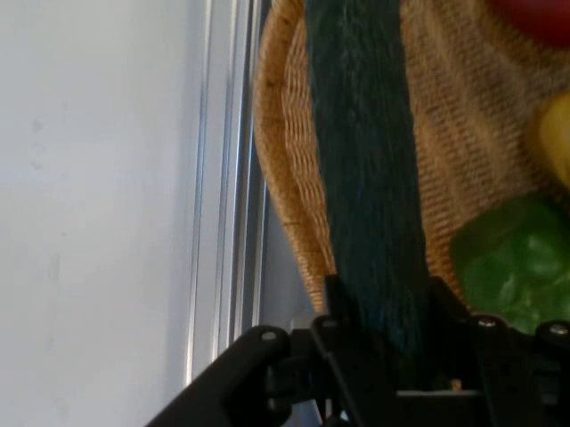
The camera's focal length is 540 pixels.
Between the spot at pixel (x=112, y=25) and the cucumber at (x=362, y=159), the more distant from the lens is the spot at pixel (x=112, y=25).
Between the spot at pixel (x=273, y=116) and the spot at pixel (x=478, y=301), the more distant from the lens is the spot at pixel (x=273, y=116).
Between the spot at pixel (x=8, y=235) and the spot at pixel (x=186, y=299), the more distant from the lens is the spot at pixel (x=186, y=299).
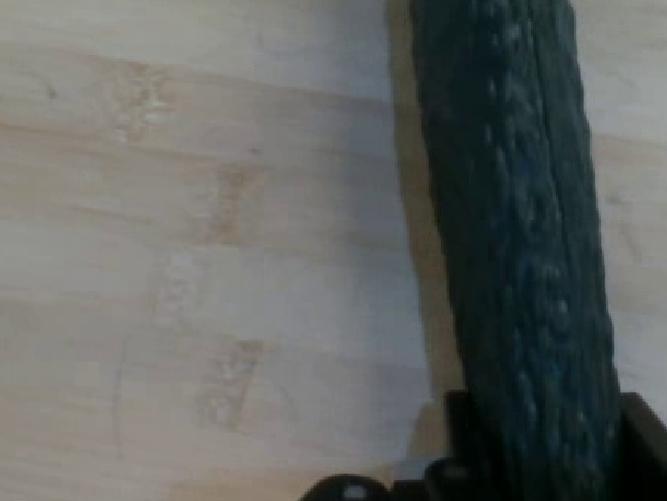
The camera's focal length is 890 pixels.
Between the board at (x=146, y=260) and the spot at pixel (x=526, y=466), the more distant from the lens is the board at (x=146, y=260).
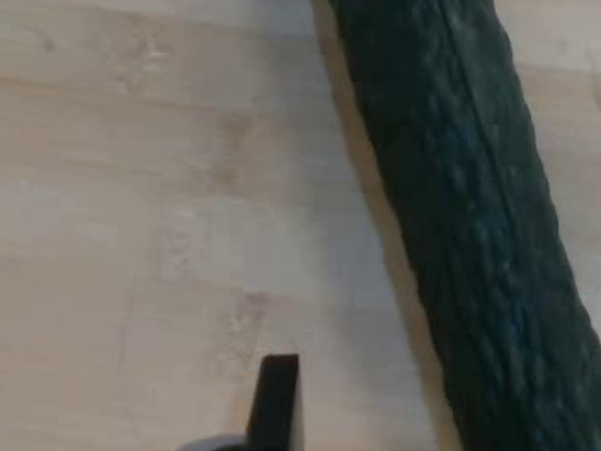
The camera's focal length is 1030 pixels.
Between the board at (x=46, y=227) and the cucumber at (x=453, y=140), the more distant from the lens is the board.
